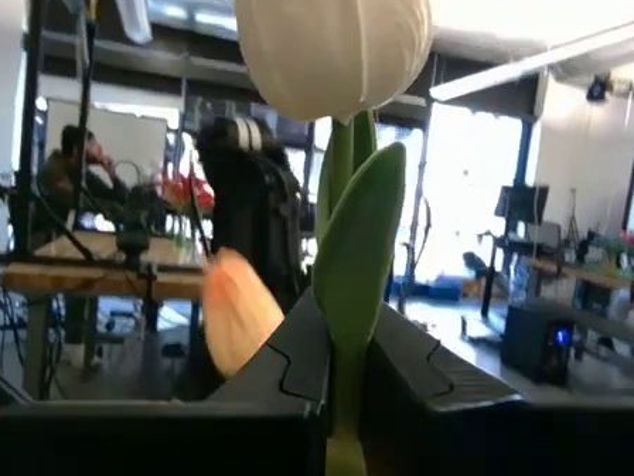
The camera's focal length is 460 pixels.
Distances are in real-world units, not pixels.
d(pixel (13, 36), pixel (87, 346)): 9.0 feet.
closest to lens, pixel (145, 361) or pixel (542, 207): Pixel (145, 361).
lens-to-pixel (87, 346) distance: 8.2 feet.
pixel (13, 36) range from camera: 11.7 feet.
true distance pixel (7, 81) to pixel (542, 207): 14.6 feet.
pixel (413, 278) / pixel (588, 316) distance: 7.2 feet.
